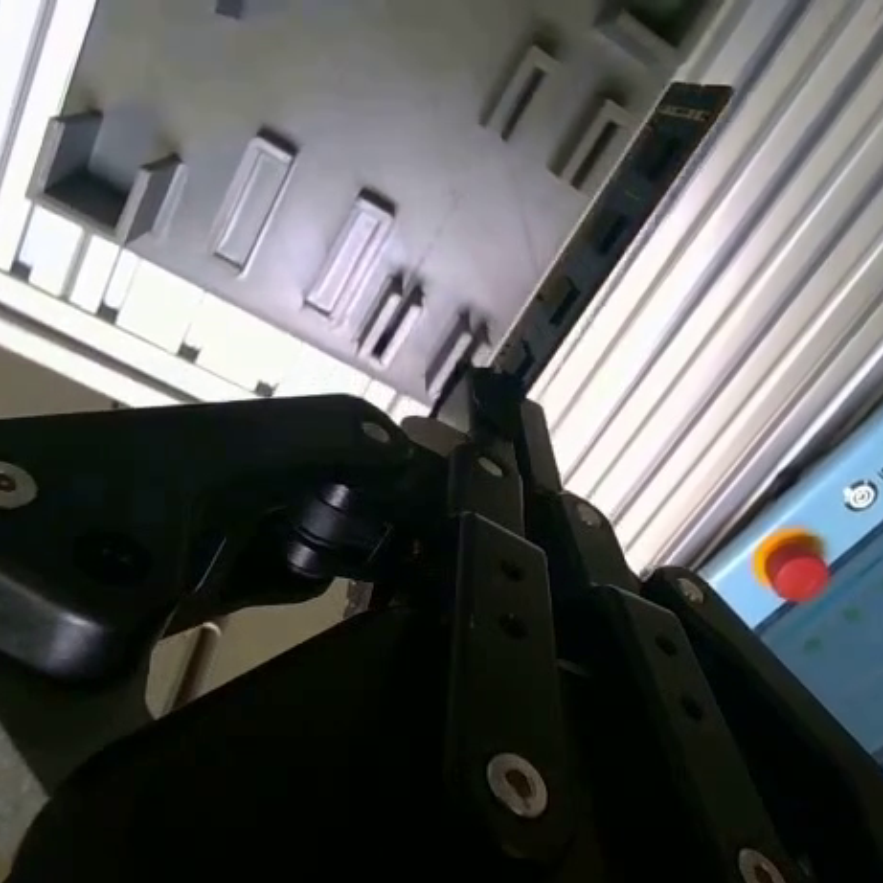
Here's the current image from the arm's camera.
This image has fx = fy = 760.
Q: Jaw opening for the red button seen at (797, 569), in mm?
A: Roughly 28 millimetres.
